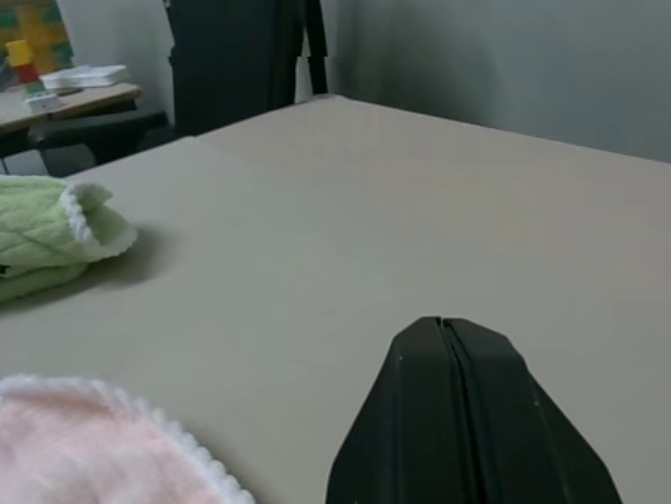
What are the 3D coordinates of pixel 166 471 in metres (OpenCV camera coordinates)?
(-0.069, 0.090, 0.243)

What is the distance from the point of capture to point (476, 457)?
0.06 metres

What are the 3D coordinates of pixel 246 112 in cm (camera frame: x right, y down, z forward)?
(-12.5, -19.9, 86.4)

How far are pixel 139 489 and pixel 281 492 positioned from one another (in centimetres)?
5.8

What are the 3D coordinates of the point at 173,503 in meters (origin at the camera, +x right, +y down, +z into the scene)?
(-0.063, 0.098, 0.230)

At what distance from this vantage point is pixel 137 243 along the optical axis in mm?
473

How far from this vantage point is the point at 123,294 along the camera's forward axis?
409 mm

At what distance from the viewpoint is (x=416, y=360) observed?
0.07 meters

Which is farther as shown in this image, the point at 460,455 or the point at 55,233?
the point at 55,233

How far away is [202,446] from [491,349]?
0.21 meters

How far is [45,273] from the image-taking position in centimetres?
42.7

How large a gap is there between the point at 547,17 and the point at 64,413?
771 millimetres

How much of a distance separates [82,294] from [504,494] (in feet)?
1.34

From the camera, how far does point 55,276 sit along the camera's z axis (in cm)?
42.8

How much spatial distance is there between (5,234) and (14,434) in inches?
7.60

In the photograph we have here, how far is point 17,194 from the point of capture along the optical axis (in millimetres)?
464

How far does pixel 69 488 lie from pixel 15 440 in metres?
0.04

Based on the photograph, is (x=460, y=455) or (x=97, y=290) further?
(x=97, y=290)

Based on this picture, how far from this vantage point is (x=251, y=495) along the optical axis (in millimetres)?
228

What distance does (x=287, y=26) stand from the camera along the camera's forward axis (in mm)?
840
